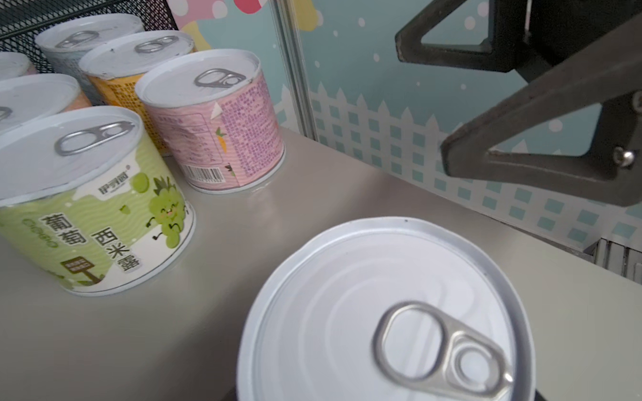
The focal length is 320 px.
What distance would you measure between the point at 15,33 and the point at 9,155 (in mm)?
225

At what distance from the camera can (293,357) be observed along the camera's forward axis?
0.079 meters

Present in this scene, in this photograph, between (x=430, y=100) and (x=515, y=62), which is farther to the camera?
(x=430, y=100)

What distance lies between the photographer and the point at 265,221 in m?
0.210

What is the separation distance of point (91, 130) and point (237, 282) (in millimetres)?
102

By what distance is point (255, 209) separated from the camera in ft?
0.721

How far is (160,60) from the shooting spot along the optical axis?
0.256 m

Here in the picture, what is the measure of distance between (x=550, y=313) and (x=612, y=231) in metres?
0.567

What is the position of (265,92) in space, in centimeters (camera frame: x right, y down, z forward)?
(-3.4, -6.6, 22.6)

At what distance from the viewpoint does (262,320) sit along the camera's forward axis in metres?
0.088

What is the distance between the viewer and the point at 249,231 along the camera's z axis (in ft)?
0.677

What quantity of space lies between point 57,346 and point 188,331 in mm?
61

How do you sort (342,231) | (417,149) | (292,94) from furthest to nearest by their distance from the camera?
(292,94), (417,149), (342,231)

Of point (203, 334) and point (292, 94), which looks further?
point (292, 94)

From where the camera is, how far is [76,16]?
0.364 meters

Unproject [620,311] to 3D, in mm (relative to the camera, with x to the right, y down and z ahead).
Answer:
(139, 48, 124)

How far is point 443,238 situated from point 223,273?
0.130m

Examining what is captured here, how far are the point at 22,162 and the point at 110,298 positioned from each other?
70 millimetres

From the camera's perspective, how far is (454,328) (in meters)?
0.075

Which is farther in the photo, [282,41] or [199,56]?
[282,41]

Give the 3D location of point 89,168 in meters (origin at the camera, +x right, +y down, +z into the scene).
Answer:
(-0.100, -0.013, 0.166)

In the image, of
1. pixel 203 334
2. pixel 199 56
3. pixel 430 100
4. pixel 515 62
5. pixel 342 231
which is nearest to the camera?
pixel 342 231

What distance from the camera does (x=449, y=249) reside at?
0.308 ft
